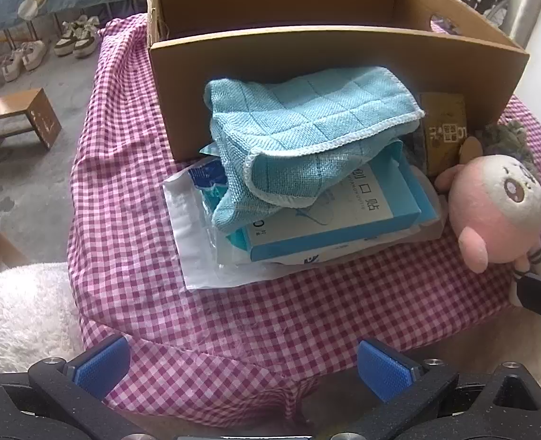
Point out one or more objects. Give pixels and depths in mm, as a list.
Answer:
- white plastic pouch [195,238]: 258 mm
- light blue quilted microfibre cloth [304,133]: 196 mm

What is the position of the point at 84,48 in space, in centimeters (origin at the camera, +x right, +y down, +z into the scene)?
(-82.5, -81.3, 133.6)

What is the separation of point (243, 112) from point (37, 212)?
0.910 meters

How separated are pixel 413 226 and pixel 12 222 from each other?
1.033m

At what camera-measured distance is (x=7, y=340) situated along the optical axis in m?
0.218

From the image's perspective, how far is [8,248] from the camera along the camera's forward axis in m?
0.374

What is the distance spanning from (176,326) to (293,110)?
0.527 feet

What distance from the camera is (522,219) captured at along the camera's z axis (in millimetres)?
213

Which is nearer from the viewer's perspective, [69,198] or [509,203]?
[509,203]

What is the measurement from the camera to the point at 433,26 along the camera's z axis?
1.378 ft

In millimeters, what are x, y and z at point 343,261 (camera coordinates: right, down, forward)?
(54, 30, 259)

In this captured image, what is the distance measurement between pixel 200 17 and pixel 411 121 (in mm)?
370

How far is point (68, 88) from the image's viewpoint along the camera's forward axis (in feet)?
3.992

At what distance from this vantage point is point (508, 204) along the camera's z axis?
21.6 cm

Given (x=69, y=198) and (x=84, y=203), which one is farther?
(x=69, y=198)

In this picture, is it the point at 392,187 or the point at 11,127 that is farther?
the point at 11,127

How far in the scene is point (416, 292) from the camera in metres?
0.247

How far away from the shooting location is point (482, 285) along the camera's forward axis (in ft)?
0.830
